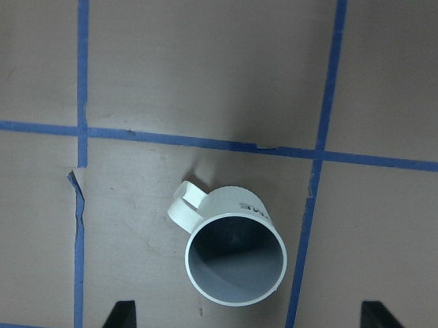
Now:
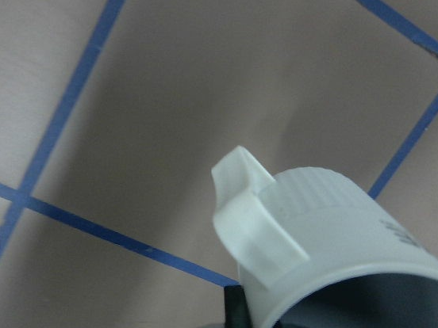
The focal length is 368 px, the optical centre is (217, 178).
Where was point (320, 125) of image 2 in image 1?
out of view
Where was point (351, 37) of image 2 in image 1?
out of view
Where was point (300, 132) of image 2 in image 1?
out of view
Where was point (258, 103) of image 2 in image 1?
out of view
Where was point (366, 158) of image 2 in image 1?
out of view
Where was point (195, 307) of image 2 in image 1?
out of view
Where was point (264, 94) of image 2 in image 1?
out of view
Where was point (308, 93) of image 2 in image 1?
out of view
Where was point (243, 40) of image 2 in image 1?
out of view
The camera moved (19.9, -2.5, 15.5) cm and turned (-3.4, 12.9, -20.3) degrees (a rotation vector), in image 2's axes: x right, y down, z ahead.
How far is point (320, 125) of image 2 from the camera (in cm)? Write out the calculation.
In image 1: out of view, so can't triangulate
Depth by eye ~ 25.3 cm
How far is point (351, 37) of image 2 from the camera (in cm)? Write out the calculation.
In image 1: out of view, so can't triangulate
Depth by eye ~ 23.8 cm
